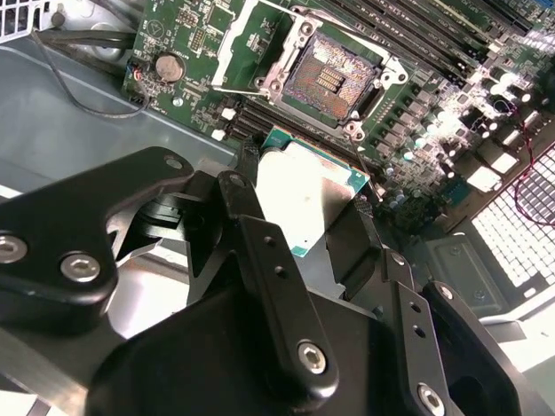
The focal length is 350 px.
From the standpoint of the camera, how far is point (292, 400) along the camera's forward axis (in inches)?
2.35

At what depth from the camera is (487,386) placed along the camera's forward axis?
0.091 meters

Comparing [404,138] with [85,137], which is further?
[404,138]

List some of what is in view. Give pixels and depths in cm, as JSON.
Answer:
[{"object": "cpu cover", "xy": [259, 33], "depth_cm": 25.4}]

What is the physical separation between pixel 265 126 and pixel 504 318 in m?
0.222

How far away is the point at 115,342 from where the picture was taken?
62 mm

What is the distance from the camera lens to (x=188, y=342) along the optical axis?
6.4 cm

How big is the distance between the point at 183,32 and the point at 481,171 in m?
0.257

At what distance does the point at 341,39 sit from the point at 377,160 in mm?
108

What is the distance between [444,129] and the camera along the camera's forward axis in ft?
0.966

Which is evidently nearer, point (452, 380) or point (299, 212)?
point (452, 380)

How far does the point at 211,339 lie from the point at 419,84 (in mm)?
269

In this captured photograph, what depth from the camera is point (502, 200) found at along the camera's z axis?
0.931 ft

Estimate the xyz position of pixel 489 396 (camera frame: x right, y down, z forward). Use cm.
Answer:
(5.4, 4.8, 8.9)

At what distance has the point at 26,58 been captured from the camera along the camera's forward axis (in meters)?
0.258

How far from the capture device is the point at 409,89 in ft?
0.902

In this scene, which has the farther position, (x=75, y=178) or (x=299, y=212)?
(x=299, y=212)

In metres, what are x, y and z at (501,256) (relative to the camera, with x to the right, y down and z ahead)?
(0.168, 0.037, 0.263)
